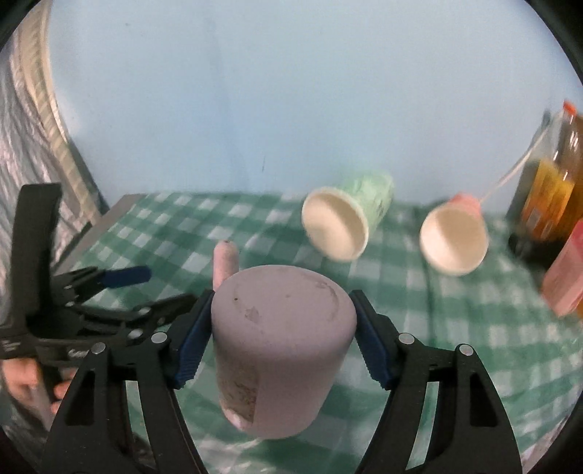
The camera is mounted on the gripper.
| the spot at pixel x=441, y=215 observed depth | 0.216m. |
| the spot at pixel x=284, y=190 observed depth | 0.370m. |
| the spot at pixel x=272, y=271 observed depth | 0.114m. |
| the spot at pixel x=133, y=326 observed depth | 0.106m. |
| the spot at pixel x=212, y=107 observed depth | 0.294m. |
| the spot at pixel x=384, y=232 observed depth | 0.281m. |
